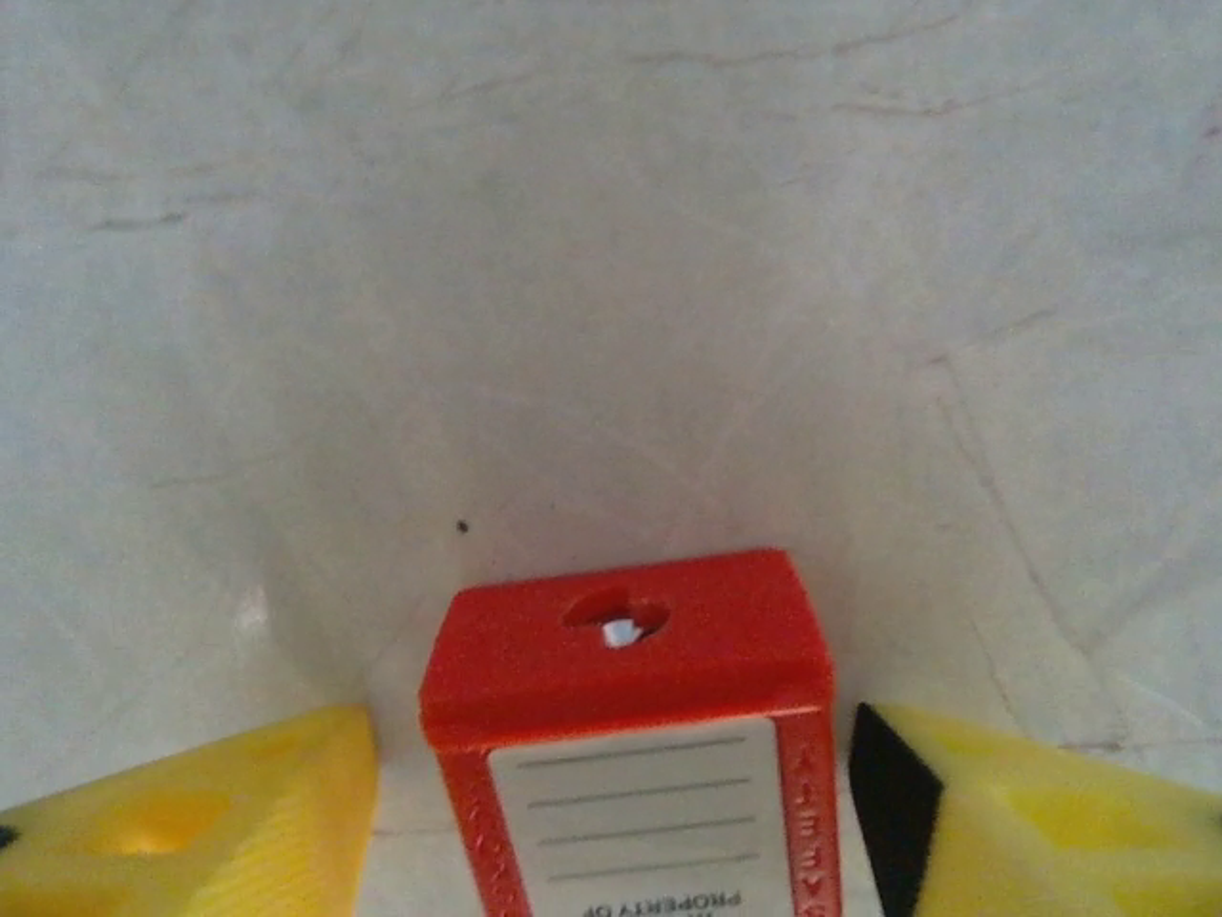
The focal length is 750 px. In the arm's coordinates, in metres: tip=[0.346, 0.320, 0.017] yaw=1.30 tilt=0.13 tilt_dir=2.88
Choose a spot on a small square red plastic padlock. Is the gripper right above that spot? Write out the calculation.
Small square red plastic padlock: pixel (625, 721)
Where the gripper would land: (614, 744)
Offset right in the picture ~ 0.000 m
Offset up in the picture ~ 0.018 m
Picture right, in the arm's axes = (cos(yaw), sin(yaw)) = (cos(1.30), sin(1.30)) = (0.267, 0.964)
Picture up, in the arm's axes = (-sin(yaw), cos(yaw)) = (-0.964, 0.267)
Move = offset right * picture right + offset up * picture up = 0.000 * (0.267, 0.964) + 0.018 * (-0.964, 0.267) = (-0.017, 0.005) m
Target = tip + move = (0.346, 0.320) + (-0.017, 0.005) = (0.329, 0.325) m
Distance to move = sqrt((-0.017)**2 + 0.005**2) = 0.018 m
Lined up (within 0.02 m)? 0.018 < 0.02, so yes
